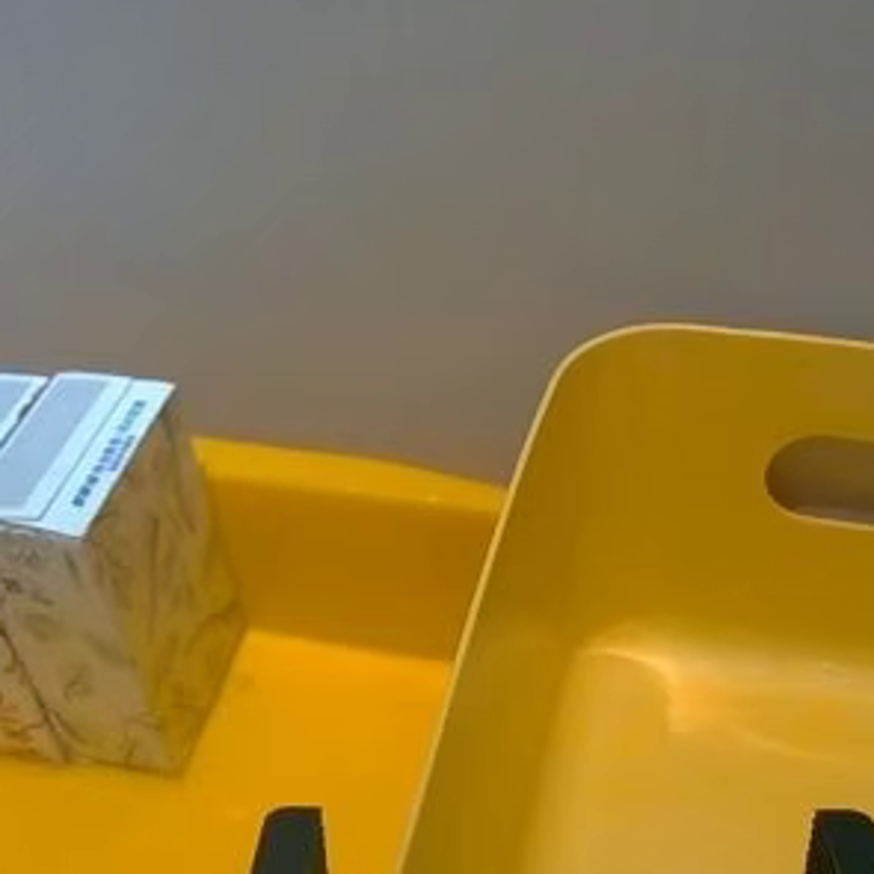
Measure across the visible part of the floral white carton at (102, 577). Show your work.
Physical size ≈ 10.9 cm
Edge pixels: (44, 395), (164, 767)
Size in the image = √((164 − 44)² + (767 − 395)²) = 391 px
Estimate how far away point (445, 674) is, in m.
0.374
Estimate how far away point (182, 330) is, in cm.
35.5
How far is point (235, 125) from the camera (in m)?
0.302
